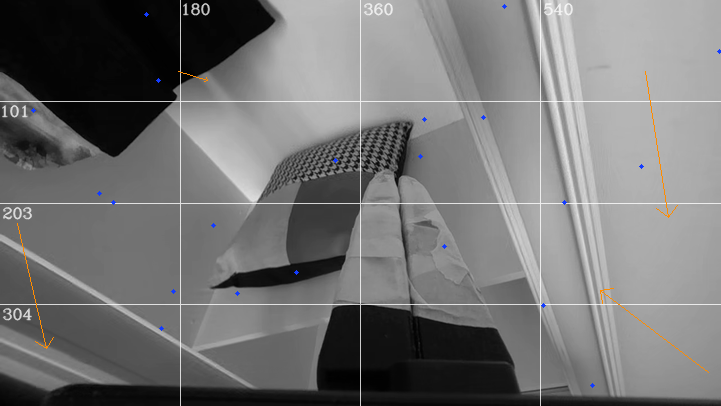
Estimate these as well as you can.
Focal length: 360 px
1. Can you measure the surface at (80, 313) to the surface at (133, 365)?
A string stretched from the surface at (80, 313) to the surface at (133, 365) would measure 122 mm.
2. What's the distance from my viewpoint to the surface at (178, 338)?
From where the picture was taken, the surface at (178, 338) is about 637 mm away.
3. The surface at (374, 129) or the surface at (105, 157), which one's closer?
The surface at (105, 157) and the surface at (374, 129) differ in depth, and the closer of them is the surface at (105, 157).
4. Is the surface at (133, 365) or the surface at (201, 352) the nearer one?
For the surface at (133, 365) versus the surface at (201, 352), closer to the camera is the surface at (133, 365).
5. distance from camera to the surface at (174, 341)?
The estimated depth of the surface at (174, 341) from the camera is 630 mm.
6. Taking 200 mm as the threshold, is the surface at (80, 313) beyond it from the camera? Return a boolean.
true
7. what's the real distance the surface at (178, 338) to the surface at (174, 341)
The straight-line distance between the surface at (178, 338) and the surface at (174, 341) is 8 mm.
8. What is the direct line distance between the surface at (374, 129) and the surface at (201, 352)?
Going straight from the surface at (374, 129) to the surface at (201, 352) covers 539 mm.
